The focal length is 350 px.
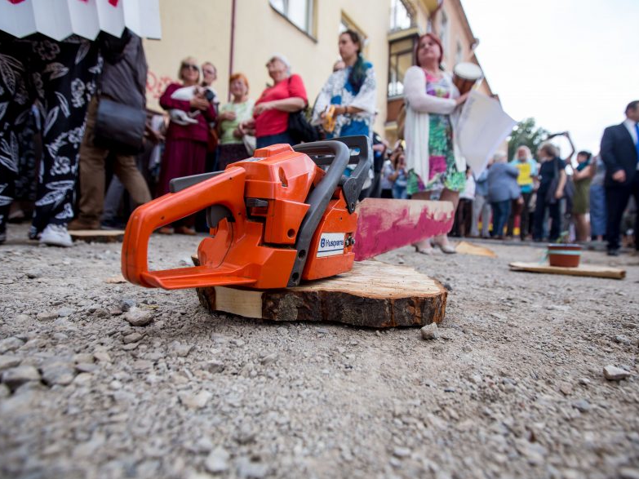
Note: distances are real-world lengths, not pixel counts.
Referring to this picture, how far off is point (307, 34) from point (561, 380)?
7447mm

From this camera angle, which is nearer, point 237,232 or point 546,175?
point 237,232

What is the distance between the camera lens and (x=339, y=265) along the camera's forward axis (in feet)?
4.42

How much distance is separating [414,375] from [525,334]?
58 centimetres

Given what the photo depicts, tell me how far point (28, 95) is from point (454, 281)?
2830 millimetres

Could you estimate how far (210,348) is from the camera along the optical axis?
1011mm

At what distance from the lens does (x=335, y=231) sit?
1292 mm

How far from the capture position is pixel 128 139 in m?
2.98

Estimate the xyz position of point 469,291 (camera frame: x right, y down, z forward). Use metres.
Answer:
(0.82, 0.29, 1.87)

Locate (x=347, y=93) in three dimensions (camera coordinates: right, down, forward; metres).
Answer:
(0.24, -1.23, 2.94)

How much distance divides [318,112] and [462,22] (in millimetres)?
16625

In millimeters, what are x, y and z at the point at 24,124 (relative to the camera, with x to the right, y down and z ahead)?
(-1840, -718, 2265)

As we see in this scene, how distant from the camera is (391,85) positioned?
11528 mm

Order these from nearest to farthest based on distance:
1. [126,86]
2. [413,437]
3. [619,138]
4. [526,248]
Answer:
[413,437]
[126,86]
[619,138]
[526,248]

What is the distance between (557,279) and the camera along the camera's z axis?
2.40 meters

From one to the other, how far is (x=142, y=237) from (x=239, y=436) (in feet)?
1.65

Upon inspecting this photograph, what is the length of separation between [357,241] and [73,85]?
2.01 meters

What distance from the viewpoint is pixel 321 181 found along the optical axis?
1.22 m

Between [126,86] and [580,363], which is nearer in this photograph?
[580,363]

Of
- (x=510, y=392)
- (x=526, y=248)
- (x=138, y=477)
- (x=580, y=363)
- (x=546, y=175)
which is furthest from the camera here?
(x=546, y=175)

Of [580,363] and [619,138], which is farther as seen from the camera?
[619,138]

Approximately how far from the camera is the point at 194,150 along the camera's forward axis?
12.9 feet

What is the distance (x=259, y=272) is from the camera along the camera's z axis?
41.6 inches
